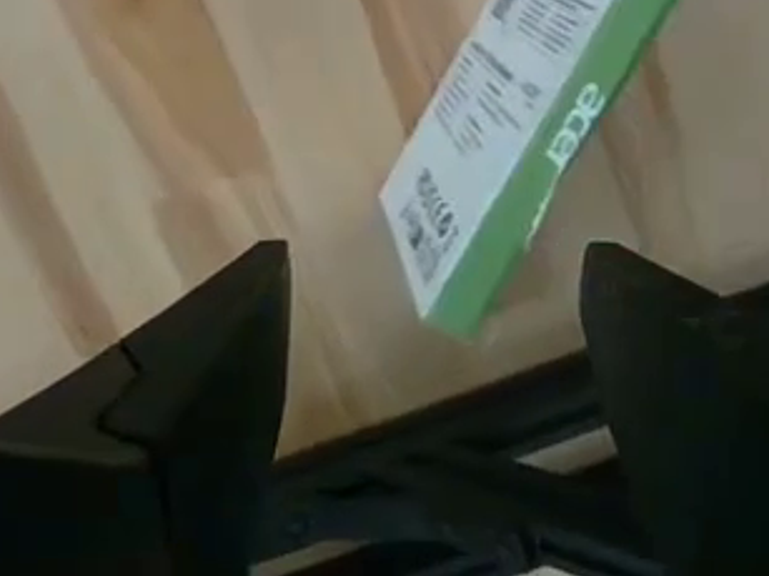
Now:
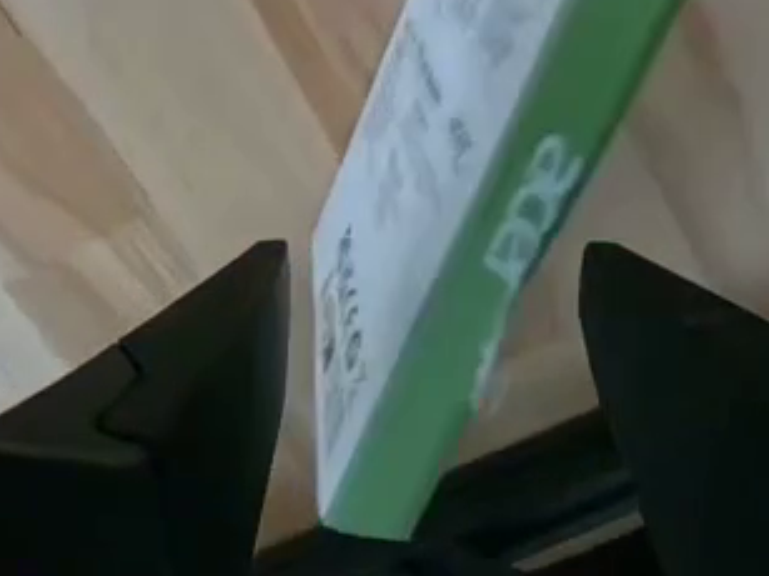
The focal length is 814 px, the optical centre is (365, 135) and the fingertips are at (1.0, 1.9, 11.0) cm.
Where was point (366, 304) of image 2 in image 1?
[454, 200]
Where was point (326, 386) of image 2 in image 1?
[418, 254]
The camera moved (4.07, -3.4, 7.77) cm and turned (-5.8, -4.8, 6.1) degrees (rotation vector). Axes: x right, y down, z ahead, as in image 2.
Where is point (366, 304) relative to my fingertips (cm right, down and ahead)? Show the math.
In image 1: (454, 200)
Lens distortion: small
Corrected for the turn = (454, 200) rotated by (5.8, 4.8, -6.1) degrees = (526, 104)
Shift in y = 104 - 304 = -200 px
Pixels from centre = 104 - 135 = -31 px
Depth = (focal length * move down - pixels from centre * move ahead) / shift = (814 * (-3.4) - (-31) * 7.77) / (-200) = (-2767.6 - (-240.87)) / (-200) = -2526.73 / (-200) = 12.6 cm
Right of the camera = (x - centre x) * depth / focal length = (366 - 365) * 12.6 / 814 = 0.0 cm
Down from the camera = (y - centre y) * depth / focal length = (304 - 135) * 12.6 / 814 = 2.6 cm
From the fingertips = (right, down, depth) - fingertips = (0.0, 2.6, 12.6) - (1.0, 1.9, 11.0) = (-1.0, 0.7, 1.6) cm
If I closed now, would that point be between the fingertips? maybe
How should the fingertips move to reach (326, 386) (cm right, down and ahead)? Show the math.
In image 1: (418, 254)
Lens distortion: small
Corrected for the turn = (418, 254) rotated by (5.8, 4.8, -6.1) degrees = (494, 162)
Shift in y = 162 - 386 = -224 px
Pixels from centre = 162 - 135 = 27 px
Depth = (focal length * move down - pixels from centre * move ahead) / shift = (814 * (-3.4) - 27 * 7.77) / (-224) = (-2767.6 - 209.79) / (-224) = -2977.39 / (-224) = 13.3 cm
Right of the camera = (x - centre x) * depth / focal length = (326 - 365) * 13.3 / 814 = -0.6 cm
Down from the camera = (y - centre y) * depth / focal length = (386 - 135) * 13.3 / 814 = 4.1 cm
From the fingertips = (right, down, depth) - fingertips = (-0.6, 4.1, 13.3) - (1.0, 1.9, 11.0) = (-1.6, 2.2, 2.3) cm
If I closed now, would that point be between the fingertips? no
